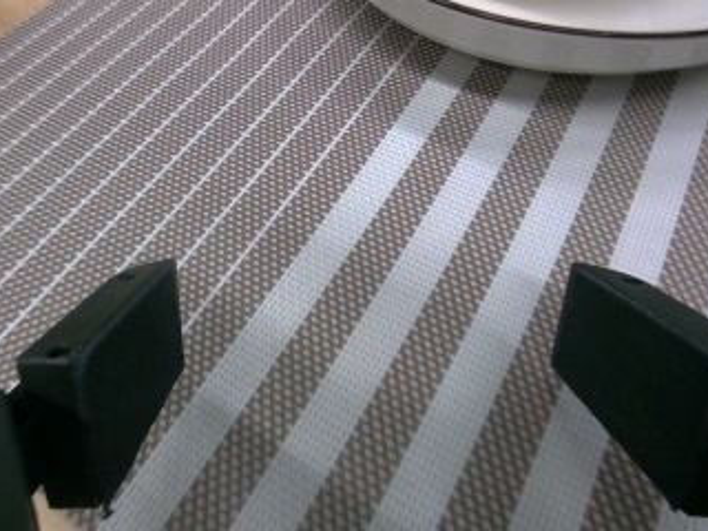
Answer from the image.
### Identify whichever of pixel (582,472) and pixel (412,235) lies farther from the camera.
pixel (412,235)

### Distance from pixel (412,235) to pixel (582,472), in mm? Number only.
64

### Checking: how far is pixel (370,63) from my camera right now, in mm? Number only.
159

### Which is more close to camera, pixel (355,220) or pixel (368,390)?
pixel (368,390)

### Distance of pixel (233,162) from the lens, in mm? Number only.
137

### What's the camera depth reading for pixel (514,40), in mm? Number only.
132

